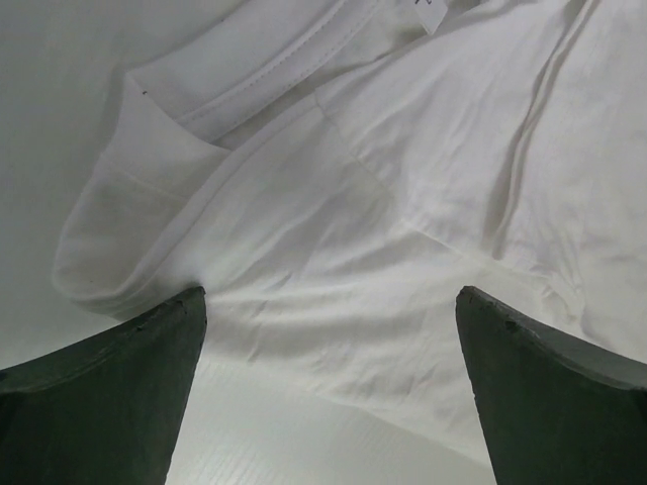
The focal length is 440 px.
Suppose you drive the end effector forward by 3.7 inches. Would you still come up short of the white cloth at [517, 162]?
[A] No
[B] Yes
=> A
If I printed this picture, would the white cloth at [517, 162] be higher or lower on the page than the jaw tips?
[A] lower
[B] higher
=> B
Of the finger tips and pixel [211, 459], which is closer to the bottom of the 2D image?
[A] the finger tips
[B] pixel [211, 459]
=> B
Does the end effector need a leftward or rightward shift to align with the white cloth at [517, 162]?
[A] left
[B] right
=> B
